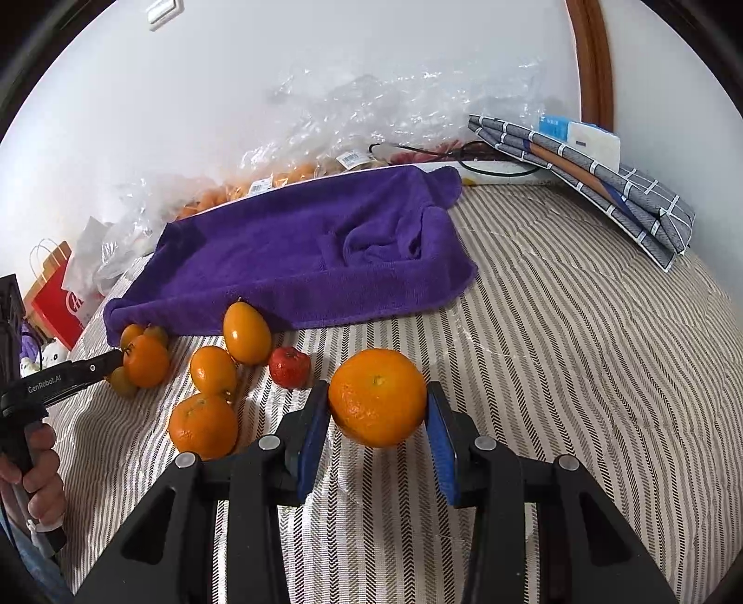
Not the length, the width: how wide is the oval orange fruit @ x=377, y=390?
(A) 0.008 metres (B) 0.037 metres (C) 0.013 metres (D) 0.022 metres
B
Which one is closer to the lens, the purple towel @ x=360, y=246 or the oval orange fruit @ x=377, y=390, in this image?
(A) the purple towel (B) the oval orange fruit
B
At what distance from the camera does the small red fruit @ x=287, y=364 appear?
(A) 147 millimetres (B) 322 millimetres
A
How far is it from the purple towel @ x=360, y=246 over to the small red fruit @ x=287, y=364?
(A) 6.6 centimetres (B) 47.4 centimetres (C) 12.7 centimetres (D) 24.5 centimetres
C
